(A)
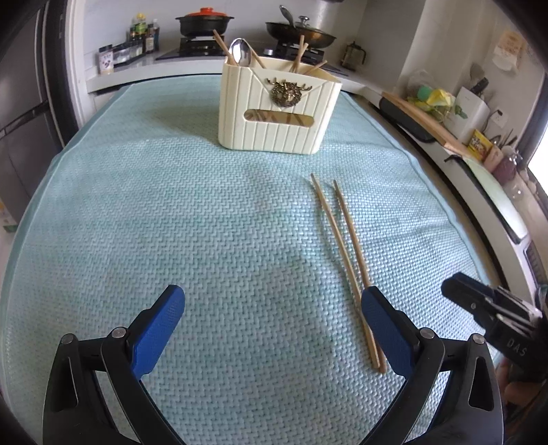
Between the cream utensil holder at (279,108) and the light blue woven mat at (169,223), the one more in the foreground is the light blue woven mat.
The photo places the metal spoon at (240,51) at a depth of 260 millimeters.
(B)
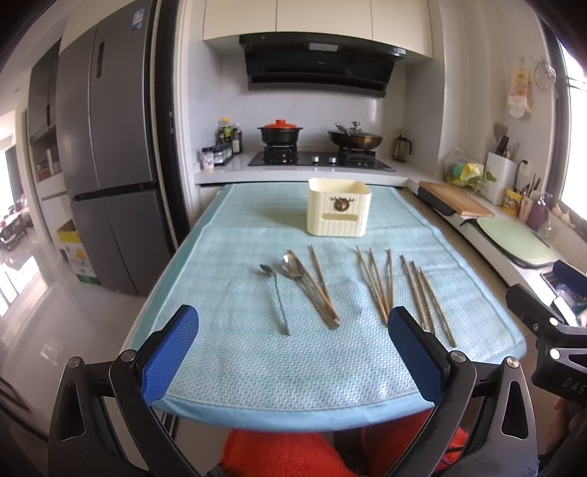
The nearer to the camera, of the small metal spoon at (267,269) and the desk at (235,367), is the desk.
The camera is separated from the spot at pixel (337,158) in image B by 1228 millimeters.
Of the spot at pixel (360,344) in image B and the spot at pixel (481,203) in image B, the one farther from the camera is the spot at pixel (481,203) in image B.
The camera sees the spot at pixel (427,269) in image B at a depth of 483 millimeters.
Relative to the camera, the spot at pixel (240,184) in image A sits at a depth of 255 millimeters.
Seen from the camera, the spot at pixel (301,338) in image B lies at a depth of 337 millimeters.
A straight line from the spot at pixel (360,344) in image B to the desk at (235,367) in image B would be 194 millimeters long.
